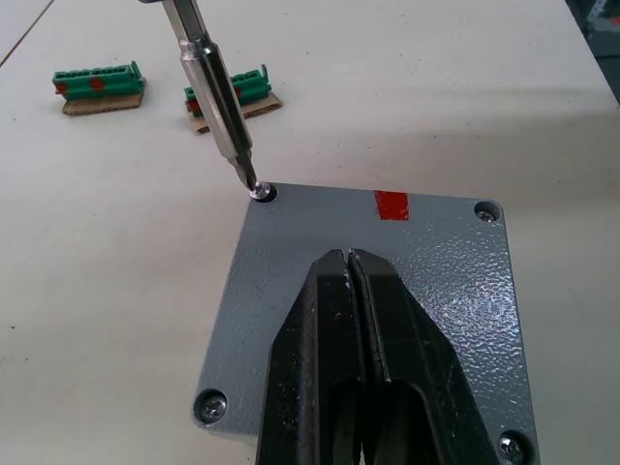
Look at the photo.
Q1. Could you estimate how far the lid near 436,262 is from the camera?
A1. Depth: 4.0 inches.

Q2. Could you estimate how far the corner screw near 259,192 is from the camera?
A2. Depth: 4.5 inches.

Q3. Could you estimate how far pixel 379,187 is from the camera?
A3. Depth: 7.3 inches.

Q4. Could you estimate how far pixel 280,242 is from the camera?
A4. Depth: 4.2 inches.

